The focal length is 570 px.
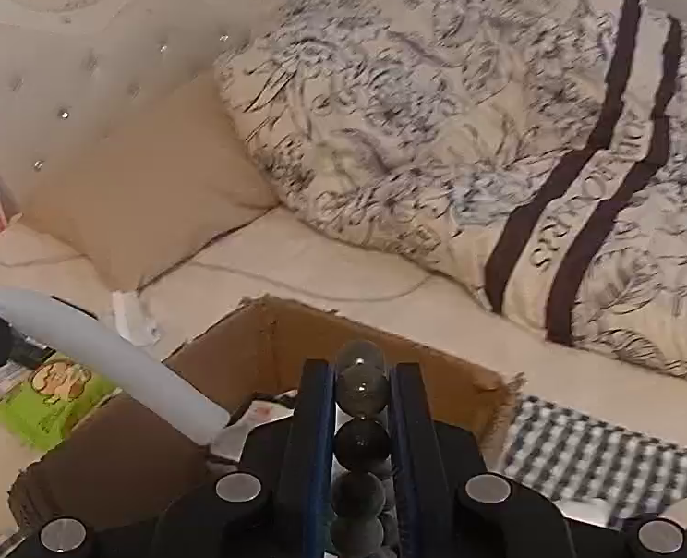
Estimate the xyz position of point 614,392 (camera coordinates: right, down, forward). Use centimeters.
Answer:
(27.7, 12.1, 53.4)

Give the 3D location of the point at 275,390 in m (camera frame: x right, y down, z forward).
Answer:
(-0.060, 0.100, 0.501)

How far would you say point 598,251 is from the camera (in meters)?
0.620

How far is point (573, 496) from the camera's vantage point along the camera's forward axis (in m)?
0.433

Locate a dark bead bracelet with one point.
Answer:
[361,489]

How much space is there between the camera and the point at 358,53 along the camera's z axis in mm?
853

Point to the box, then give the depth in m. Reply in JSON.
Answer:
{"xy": [139, 461], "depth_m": 0.381}

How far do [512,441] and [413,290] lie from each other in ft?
0.920

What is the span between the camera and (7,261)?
0.827 m

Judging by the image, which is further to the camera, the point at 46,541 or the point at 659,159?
the point at 659,159

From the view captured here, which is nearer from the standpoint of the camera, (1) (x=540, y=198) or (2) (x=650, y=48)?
(1) (x=540, y=198)

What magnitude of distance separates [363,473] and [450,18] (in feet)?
2.953

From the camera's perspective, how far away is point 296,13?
92.5 centimetres

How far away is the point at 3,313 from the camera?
0.162 m

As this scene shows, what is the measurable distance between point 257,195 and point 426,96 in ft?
1.035

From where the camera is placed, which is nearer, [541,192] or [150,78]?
[541,192]

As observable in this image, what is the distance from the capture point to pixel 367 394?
0.393 ft

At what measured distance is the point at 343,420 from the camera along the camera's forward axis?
0.403ft

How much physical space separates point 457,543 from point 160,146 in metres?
0.920
